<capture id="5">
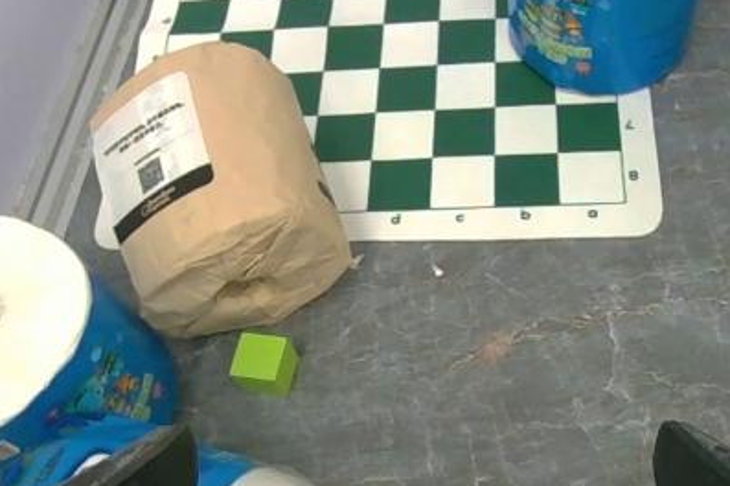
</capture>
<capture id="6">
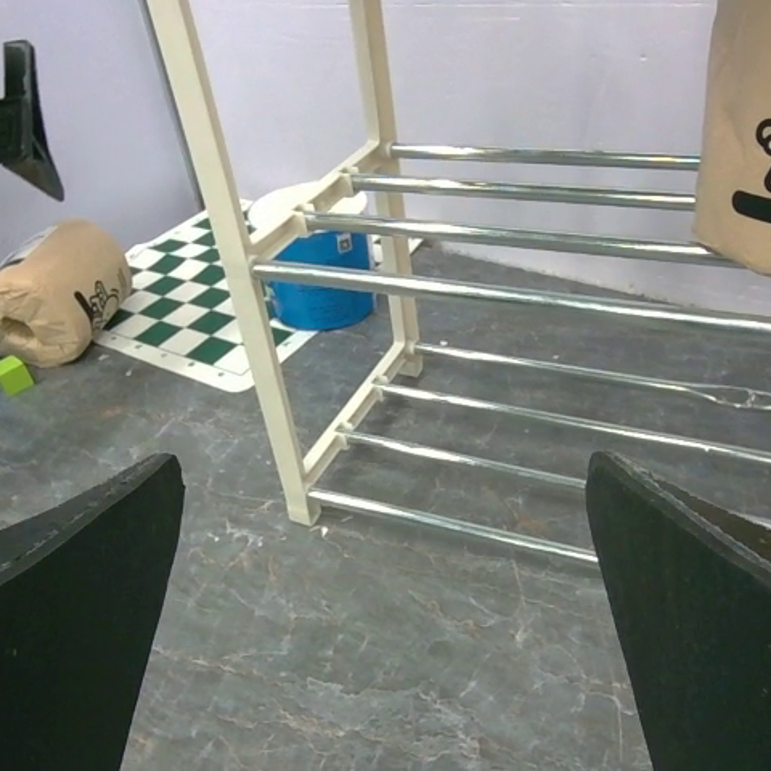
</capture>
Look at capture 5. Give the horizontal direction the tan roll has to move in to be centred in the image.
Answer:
Right
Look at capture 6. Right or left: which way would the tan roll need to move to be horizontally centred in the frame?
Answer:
Right
